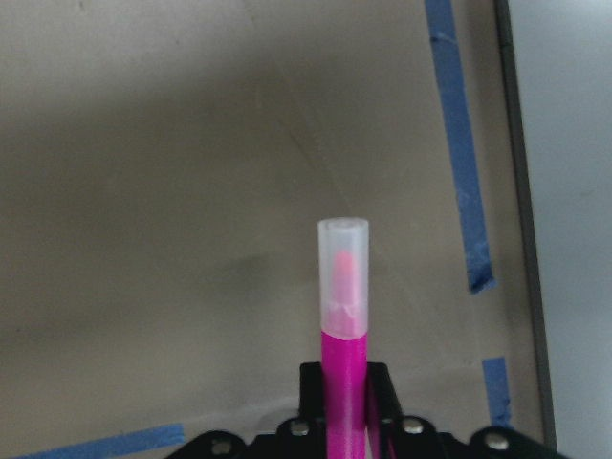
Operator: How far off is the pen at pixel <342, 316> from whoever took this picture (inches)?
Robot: 5.5in
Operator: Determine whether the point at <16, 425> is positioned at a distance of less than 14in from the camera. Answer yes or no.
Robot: yes
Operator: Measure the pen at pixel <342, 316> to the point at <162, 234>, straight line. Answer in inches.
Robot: 3.2in
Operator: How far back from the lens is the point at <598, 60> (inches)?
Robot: 6.5in
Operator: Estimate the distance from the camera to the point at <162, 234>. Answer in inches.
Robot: 7.0in
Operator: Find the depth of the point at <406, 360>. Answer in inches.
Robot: 7.5in
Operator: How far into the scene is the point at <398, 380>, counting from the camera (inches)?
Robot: 7.6in
